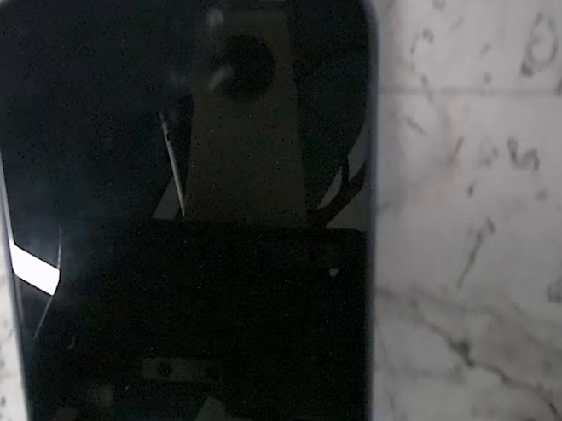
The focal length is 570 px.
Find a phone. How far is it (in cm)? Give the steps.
Pixel: (181, 94)
Edge pixels: (17, 326), (369, 328)
Size in the image = √((369 - 17)² + (328 - 326)²) = 352 px
Actual size ≈ 7.1 cm
Depth = focal length · actual size / size in the image = 570 · 7.1 / 352 = 11.5 cm
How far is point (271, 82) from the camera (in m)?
0.104
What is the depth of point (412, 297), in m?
0.118
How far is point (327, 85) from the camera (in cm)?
10.4
